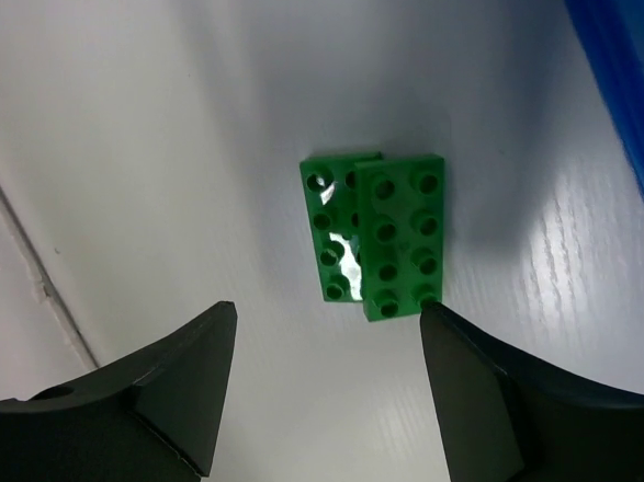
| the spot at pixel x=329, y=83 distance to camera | 16.3 cm |
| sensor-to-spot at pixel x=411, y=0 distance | 14.3 cm |
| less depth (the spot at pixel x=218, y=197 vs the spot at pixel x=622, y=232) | the spot at pixel x=622, y=232 |
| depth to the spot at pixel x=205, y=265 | 21.9 cm |
